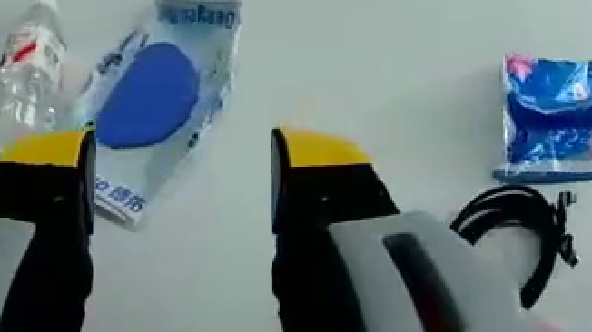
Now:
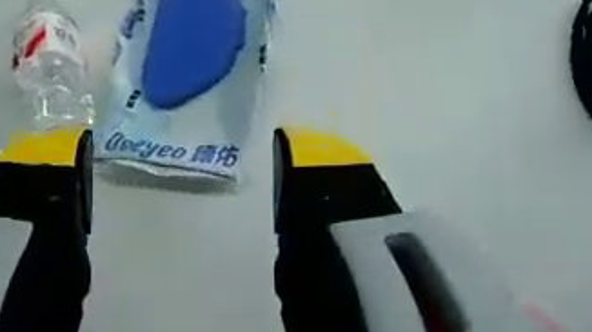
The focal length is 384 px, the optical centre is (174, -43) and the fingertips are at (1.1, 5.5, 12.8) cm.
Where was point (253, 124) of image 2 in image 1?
[165, 187]
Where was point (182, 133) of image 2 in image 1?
[111, 171]
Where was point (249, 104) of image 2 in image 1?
[168, 172]
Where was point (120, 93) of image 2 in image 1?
[77, 119]
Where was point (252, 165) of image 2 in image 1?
[152, 215]
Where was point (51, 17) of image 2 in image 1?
[45, 33]
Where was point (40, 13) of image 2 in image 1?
[36, 27]
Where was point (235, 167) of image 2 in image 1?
[137, 213]
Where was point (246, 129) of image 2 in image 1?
[158, 189]
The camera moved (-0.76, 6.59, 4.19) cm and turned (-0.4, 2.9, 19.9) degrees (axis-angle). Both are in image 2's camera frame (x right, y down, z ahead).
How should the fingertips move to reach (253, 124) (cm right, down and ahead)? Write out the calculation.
Match in image 1: (165, 187)
Lens distortion: too large to triangulate
Estimated depth ≈ 20.2 cm
Right of the camera ≈ 4.5 cm
Down from the camera ≈ 9.6 cm
Offset = (right, down, depth) − fingertips = (4.5, 9.6, 20.2) − (1.1, 5.5, 12.8) = (3.4, 4.1, 7.4) cm
Between the fingers? no
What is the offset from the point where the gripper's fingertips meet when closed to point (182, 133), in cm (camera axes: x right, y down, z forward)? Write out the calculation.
Match in image 1: (111, 171)
Lens distortion: too large to triangulate
Estimated depth ≈ 22.5 cm
Right of the camera ≈ 0.5 cm
Down from the camera ≈ 11.2 cm
Offset = (right, down, depth) − fingertips = (0.5, 11.2, 22.5) − (1.1, 5.5, 12.8) = (-0.6, 5.7, 9.7) cm
Between the fingers? no
